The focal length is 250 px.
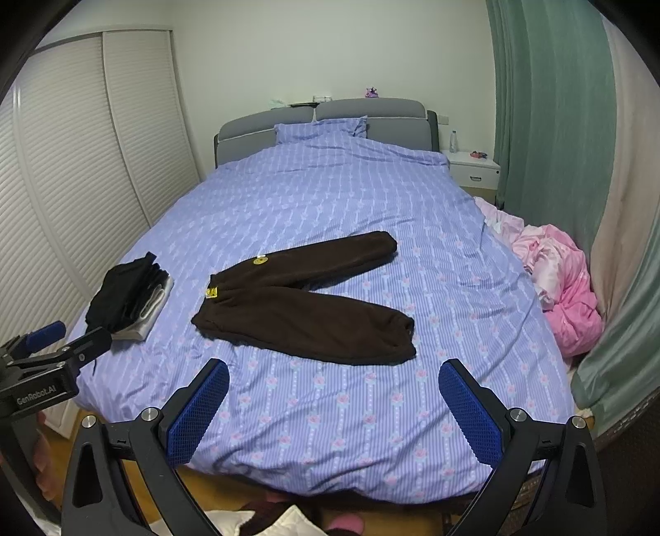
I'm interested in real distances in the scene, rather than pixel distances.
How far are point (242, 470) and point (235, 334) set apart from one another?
1.024 feet

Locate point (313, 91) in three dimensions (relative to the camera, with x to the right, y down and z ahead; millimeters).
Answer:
(-162, -1696, 1771)

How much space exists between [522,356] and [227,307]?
730 mm

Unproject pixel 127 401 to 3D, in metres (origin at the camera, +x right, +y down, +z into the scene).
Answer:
(-0.529, 0.301, 0.452)

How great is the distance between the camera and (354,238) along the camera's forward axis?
75.5 centimetres

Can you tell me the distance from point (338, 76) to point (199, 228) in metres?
1.763

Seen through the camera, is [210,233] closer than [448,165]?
Yes

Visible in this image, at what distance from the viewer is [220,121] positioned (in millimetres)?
2040

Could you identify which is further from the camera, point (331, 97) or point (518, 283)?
point (331, 97)

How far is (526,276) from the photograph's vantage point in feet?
2.022

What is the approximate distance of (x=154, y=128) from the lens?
5.379ft

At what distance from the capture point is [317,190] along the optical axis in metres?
1.144

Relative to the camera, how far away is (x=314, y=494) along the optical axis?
37.4 centimetres

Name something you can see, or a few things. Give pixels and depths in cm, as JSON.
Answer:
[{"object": "white nightstand", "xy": [474, 169], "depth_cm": 175.0}]

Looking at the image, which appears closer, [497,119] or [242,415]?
[242,415]

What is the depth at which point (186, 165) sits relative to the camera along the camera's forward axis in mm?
2210

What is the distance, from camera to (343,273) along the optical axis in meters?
0.680

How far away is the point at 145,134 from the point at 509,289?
108.84 inches
